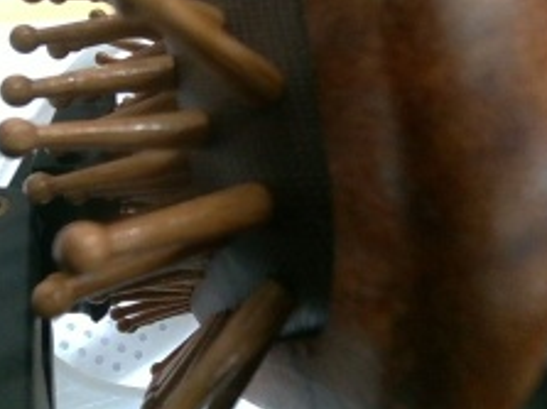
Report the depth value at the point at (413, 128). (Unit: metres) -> 0.050m.
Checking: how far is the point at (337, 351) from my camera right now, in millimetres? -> 64mm.
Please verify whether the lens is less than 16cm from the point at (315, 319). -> Yes.
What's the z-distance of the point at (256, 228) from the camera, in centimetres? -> 7.3cm.
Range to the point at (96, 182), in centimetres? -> 8.1cm.
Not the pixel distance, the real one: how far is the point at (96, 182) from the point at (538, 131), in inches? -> 2.3in.
